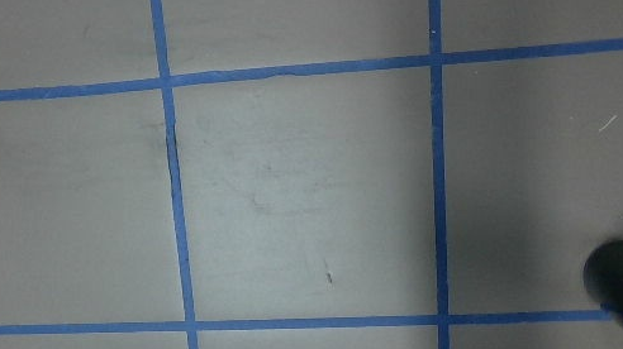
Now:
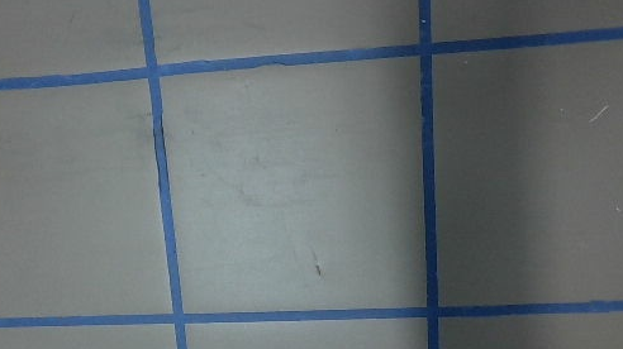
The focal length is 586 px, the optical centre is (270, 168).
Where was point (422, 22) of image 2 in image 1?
[432, 32]
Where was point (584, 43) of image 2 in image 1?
[593, 54]
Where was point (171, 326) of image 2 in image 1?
[183, 334]
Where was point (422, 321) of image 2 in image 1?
[432, 329]
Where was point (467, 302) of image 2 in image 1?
[478, 310]
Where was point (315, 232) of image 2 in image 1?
[327, 240]
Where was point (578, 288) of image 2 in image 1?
[587, 296]
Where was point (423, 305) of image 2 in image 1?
[433, 313]
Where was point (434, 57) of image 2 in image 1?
[445, 67]
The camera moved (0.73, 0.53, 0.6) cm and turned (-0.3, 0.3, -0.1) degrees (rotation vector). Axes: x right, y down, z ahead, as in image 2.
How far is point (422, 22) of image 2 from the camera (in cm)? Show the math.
Match in image 1: (432, 32)
Lens distortion: small
Without the rotation = (432, 32) rotated by (0.3, -0.3, 0.1) degrees = (429, 29)
Shift in x = 429 - 422 = 7 px, too small to triangulate
Depth by eye ~ 49.5 cm
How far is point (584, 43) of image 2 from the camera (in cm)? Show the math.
Match in image 1: (593, 54)
Lens distortion: small
Without the rotation = (593, 54) rotated by (0.3, -0.3, 0.1) degrees = (590, 52)
Shift in y = 52 - 43 = 9 px, too small to triangulate
Depth by eye ~ 48.5 cm
